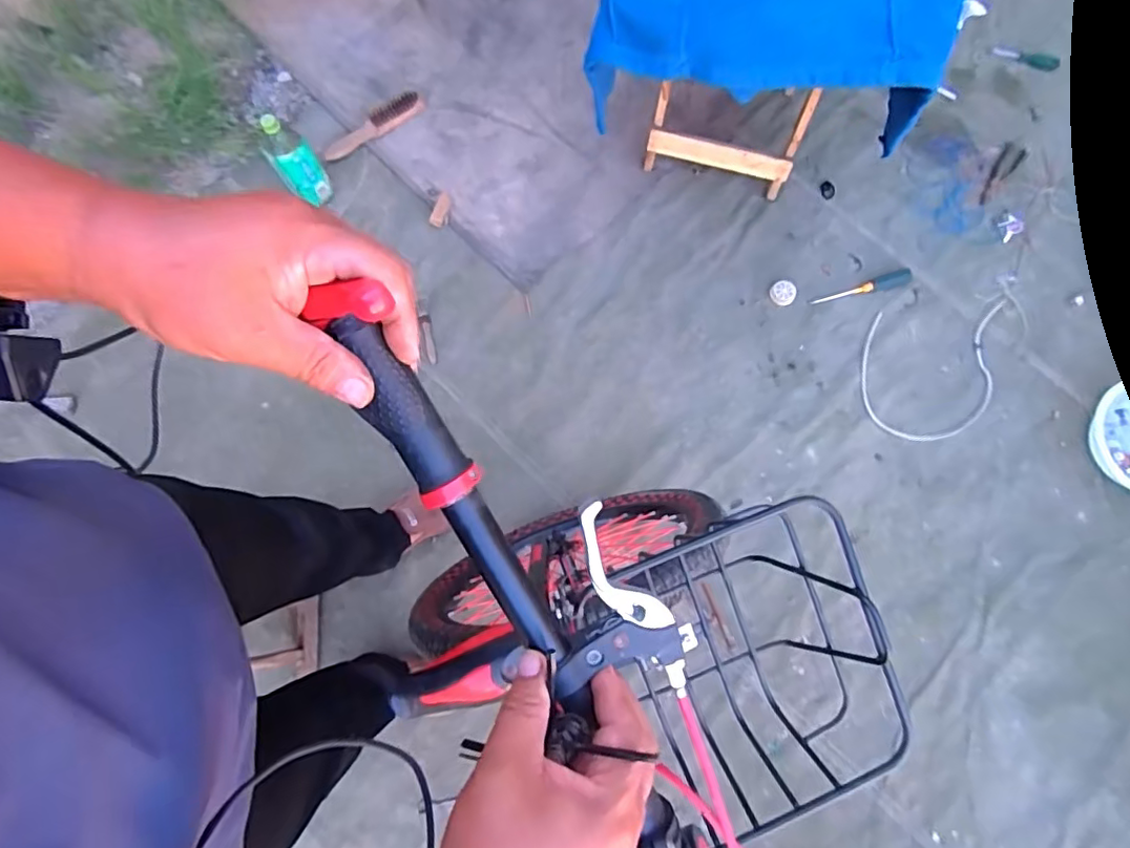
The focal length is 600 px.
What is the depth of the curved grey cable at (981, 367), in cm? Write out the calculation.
Opposite edges: (859, 371), (991, 372)
Physical size across the line of sight ≈ 27.0 cm
Size in the image = √((991 − 859)² + (372 − 371)²) = 132 px
Distance = focal length × physical size ÷ size in the image = 600 × 27.0 ÷ 132 = 122.7 cm
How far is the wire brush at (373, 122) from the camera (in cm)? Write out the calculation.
Opposite edges: (323, 156), (421, 96)
Physical size across the line of sight ≈ 26.0 cm
Size in the image = √((421 − 323)² + (156 − 96)²) = 115 px
Distance = focal length × physical size ÷ size in the image = 600 × 26.0 ÷ 115 = 135.7 cm
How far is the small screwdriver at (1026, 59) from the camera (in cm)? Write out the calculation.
Opposite edges: (991, 52), (1060, 65)
Physical size across the line of sight ≈ 15.6 cm
Size in the image = √((1060 − 991)² + (65 − 52)²) = 70 px
Distance = focal length × physical size ÷ size in the image = 600 × 15.6 ÷ 70 = 133.7 cm
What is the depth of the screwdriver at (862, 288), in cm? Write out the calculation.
Opposite edges: (810, 304), (911, 273)
Physical size across the line of sight ≈ 21.9 cm
Size in the image = √((911 − 810)² + (304 − 273)²) = 106 px
Distance = focal length × physical size ÷ size in the image = 600 × 21.9 ÷ 106 = 124.0 cm
